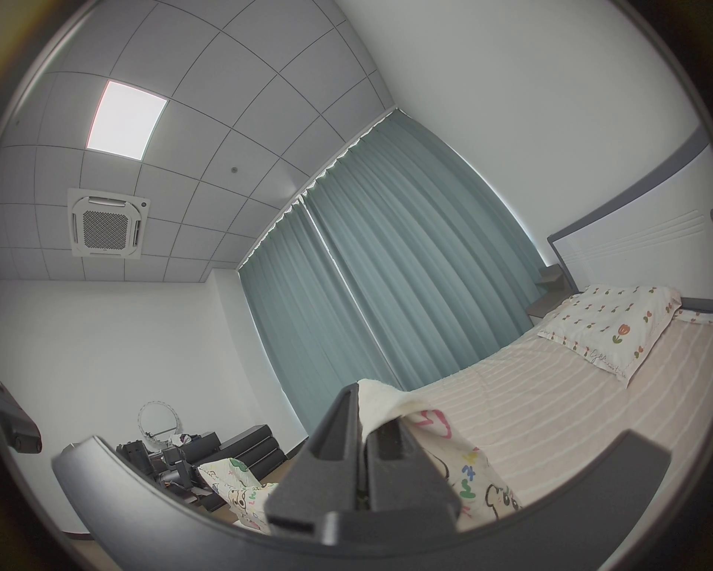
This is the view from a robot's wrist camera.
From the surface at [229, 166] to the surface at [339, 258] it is 1.49 m.
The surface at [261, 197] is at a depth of 2.06 m.
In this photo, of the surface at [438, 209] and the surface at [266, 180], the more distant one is the surface at [266, 180].
